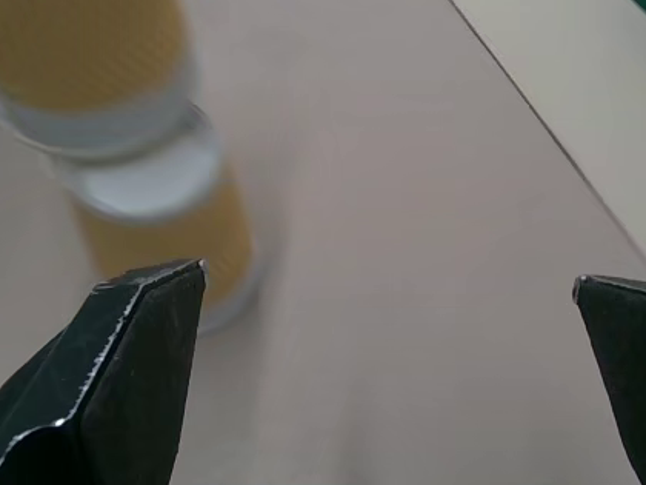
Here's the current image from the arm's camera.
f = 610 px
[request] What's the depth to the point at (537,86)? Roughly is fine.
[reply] I'd say 14 inches.
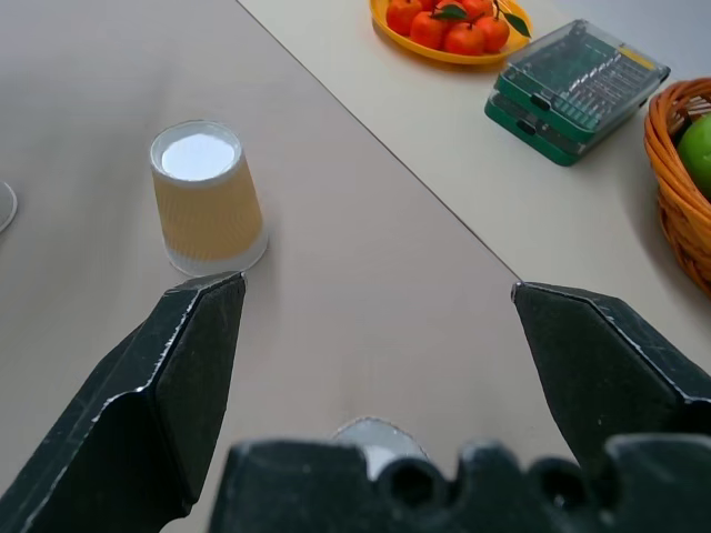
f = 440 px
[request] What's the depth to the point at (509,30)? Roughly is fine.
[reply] I'd say 19 inches.
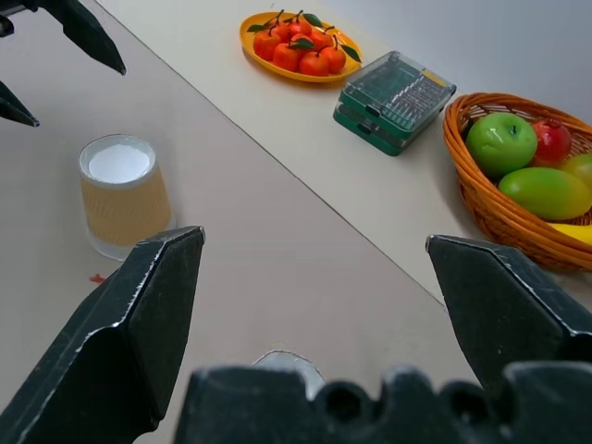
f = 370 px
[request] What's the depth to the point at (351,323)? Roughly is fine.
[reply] I'd say 12 inches.
